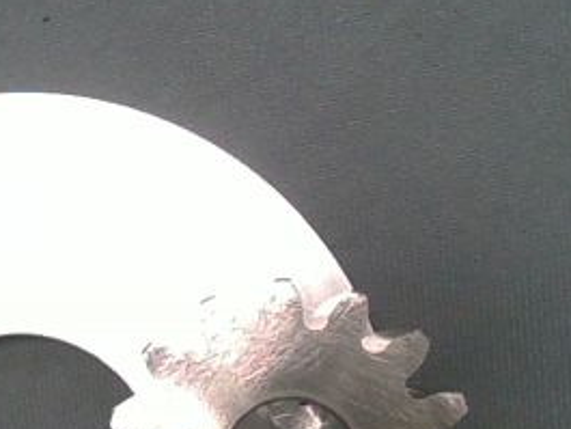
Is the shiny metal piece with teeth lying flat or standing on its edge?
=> It is lying flat.
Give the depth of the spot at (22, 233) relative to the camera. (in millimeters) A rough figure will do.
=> 147 millimeters.
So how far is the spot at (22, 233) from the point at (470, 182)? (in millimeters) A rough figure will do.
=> 81 millimeters.
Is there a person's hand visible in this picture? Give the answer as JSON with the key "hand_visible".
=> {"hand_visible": "no"}
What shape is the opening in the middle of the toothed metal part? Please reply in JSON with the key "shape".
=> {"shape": "round"}
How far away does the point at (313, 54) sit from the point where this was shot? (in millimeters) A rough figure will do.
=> 157 millimeters.
